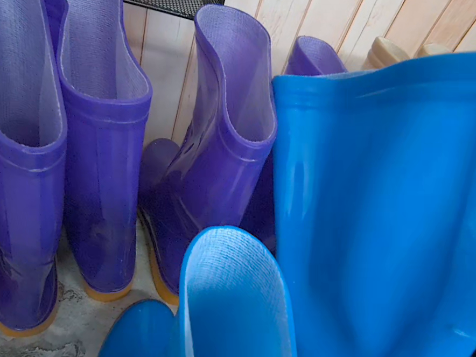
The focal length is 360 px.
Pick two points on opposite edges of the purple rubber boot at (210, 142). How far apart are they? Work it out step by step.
Physical span ≈ 27.5 cm
Edge pixels: (155, 285), (257, 21)
Span in pixels = √((257 − 155)² + (285 − 21)²) = 283 px
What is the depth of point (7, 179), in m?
0.177
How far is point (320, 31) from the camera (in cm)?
50.9
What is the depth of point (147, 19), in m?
0.447
